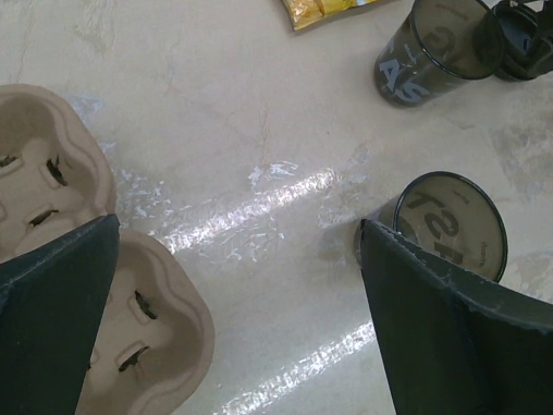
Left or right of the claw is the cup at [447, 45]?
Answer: right
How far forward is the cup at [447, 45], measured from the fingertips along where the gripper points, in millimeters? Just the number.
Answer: 265
